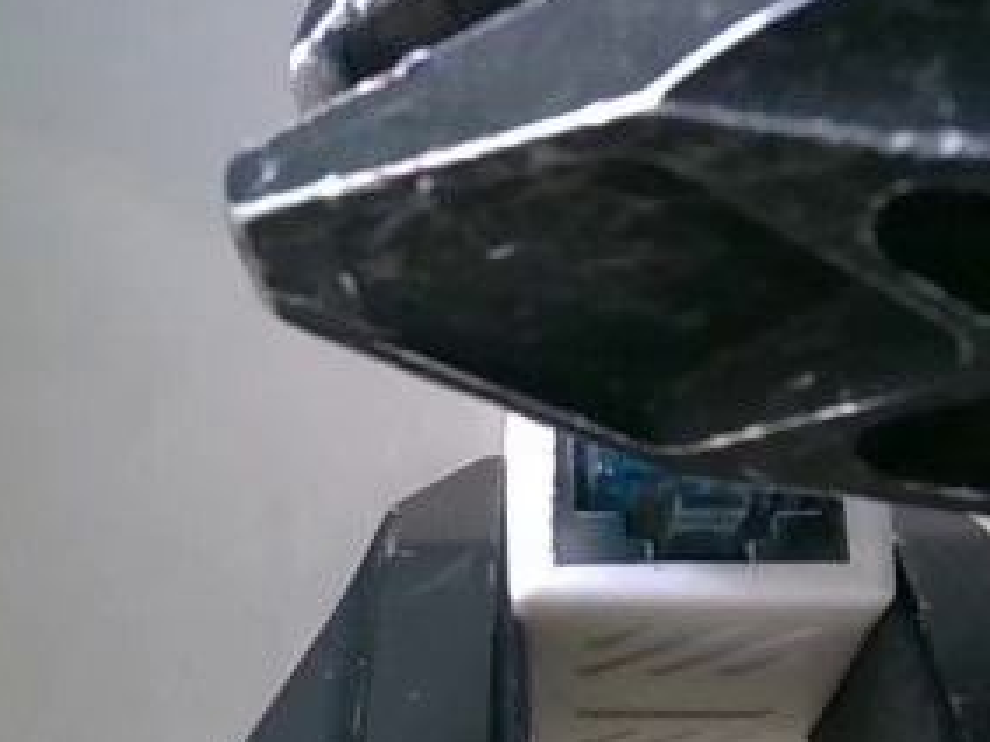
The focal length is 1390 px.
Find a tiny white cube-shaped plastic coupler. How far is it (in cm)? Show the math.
Position in the image: (694, 670)
Edge pixels: (512, 594), (886, 603)
Apparent size = √((886 − 512)² + (603 − 594)²) = 374 px
Physical size ≈ 2.1 cm
Distance from the camera = focal length × physical size ÷ apparent size = 1390 × 2.1 ÷ 374 = 7.8 cm
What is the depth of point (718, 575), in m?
0.076
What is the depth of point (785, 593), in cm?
7.6
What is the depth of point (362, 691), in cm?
7.0
